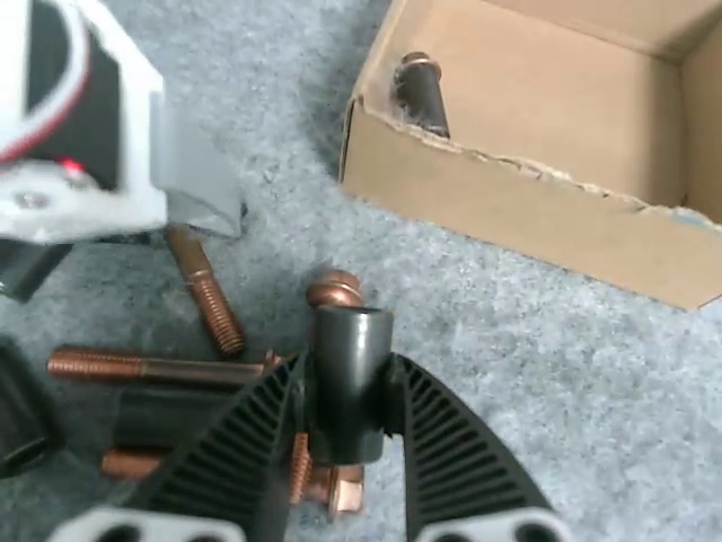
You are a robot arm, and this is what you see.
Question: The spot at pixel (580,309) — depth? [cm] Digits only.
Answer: 20.6

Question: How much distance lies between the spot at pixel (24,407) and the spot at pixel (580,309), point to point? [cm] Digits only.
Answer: 19.5

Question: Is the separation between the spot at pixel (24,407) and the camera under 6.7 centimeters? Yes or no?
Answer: No.

